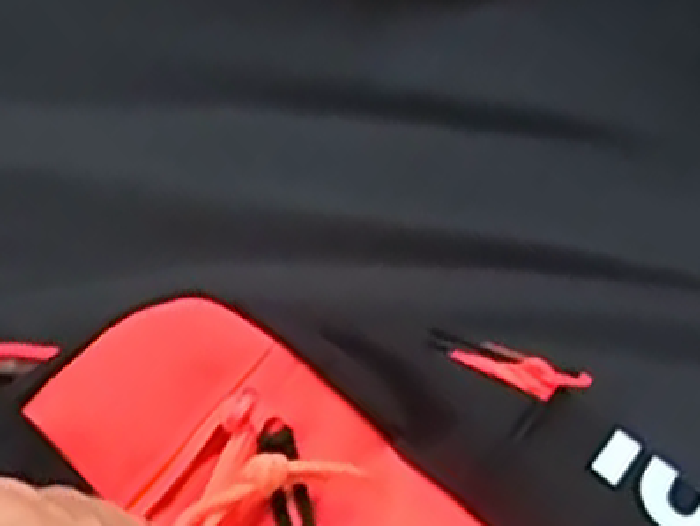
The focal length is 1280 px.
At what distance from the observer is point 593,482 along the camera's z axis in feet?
1.220

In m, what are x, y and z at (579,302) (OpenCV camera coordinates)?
(0.079, 0.013, 0.451)

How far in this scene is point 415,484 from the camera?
37.6cm

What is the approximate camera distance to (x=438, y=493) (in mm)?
375

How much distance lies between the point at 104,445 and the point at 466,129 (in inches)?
8.75

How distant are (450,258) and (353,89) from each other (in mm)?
105

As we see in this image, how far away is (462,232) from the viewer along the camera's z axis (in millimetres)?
480

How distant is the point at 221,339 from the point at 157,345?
0.72 inches

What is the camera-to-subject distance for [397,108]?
528 millimetres

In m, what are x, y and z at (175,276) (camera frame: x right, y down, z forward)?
(-0.059, 0.004, 0.430)

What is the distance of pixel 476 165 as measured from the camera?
0.506m

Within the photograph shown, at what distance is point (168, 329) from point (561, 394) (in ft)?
0.391

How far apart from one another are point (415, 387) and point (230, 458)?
5.8 cm

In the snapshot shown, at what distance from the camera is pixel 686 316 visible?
453 millimetres

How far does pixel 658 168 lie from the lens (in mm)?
524

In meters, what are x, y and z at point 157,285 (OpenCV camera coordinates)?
(-0.064, 0.007, 0.424)

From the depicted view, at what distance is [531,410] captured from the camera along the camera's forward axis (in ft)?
1.257
